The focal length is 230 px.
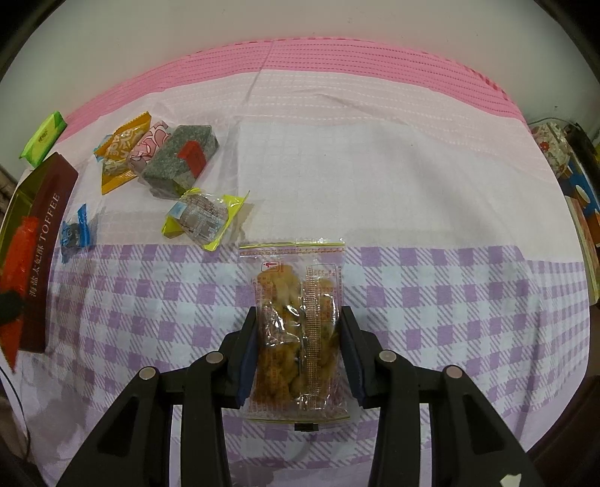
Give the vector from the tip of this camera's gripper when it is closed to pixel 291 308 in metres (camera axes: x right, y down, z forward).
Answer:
(-0.006, -0.010, -0.023)

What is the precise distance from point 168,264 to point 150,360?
7.4 cm

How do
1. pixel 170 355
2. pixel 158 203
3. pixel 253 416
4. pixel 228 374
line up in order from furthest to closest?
pixel 158 203 → pixel 170 355 → pixel 253 416 → pixel 228 374

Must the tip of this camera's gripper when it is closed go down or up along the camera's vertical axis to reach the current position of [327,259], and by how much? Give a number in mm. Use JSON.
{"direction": "up", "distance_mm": 33}

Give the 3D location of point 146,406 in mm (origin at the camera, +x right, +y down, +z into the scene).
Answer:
(-48, 47, 46)

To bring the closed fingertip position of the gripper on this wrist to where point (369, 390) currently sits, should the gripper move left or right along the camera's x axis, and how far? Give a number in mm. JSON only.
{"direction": "right", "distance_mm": 21}

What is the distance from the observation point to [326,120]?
7.98 inches

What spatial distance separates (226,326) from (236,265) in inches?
1.65

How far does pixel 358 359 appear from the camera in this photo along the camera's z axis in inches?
3.02

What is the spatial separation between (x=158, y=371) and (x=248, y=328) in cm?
4.4

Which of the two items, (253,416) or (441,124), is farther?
(441,124)

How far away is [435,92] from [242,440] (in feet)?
1.347

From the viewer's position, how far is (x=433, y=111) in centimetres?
19.7

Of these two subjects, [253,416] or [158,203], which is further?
[158,203]

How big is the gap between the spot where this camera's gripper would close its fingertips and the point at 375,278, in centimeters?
4.7

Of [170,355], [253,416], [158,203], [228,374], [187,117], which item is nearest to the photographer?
[228,374]

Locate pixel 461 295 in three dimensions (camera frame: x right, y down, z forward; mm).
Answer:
(106, 29, 125)

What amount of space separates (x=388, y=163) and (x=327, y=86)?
0.138 m

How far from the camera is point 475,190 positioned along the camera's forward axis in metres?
0.156

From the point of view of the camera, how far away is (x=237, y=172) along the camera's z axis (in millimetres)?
177

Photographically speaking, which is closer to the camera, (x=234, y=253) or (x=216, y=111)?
(x=234, y=253)

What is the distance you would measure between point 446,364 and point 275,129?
239 mm

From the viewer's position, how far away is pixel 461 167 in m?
0.167

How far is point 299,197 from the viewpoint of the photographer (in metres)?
0.167

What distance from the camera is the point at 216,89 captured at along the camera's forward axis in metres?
0.233

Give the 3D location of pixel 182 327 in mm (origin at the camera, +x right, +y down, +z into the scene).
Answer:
(-82, 51, 134)

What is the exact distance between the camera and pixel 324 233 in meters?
0.151
